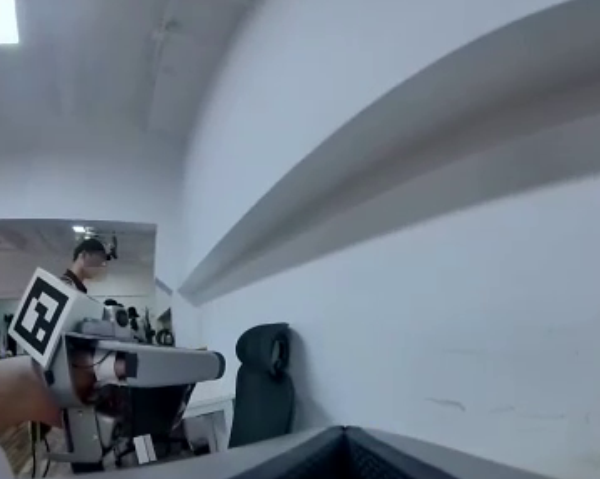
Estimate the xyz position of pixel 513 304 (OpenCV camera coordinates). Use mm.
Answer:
(325, 83, 293)

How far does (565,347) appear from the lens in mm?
211

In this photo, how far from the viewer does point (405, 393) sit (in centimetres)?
41.8

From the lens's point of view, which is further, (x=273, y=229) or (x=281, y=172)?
(x=273, y=229)

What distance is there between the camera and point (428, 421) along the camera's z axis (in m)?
0.358

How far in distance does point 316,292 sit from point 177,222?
2.229 m

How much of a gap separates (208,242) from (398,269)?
36.55 inches

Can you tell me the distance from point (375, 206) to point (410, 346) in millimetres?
324

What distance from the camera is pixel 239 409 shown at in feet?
2.713

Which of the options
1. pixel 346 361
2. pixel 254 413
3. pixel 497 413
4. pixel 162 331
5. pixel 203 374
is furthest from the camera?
pixel 162 331

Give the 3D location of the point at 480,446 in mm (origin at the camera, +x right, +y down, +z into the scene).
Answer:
(301, 342, 262)

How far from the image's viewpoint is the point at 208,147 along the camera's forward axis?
60.69 inches

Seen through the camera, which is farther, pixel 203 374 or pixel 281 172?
pixel 281 172

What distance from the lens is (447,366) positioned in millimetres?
360

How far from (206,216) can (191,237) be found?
1.389ft

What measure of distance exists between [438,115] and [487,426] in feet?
1.816

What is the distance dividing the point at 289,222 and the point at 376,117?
0.501m

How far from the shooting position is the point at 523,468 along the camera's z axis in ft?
0.617

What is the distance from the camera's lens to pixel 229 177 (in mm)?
1002

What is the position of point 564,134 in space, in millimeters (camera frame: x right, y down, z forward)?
(387, -198, 268)

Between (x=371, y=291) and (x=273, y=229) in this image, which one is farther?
(x=273, y=229)

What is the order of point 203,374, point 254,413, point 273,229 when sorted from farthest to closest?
point 273,229 → point 254,413 → point 203,374

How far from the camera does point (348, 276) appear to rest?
0.616 meters
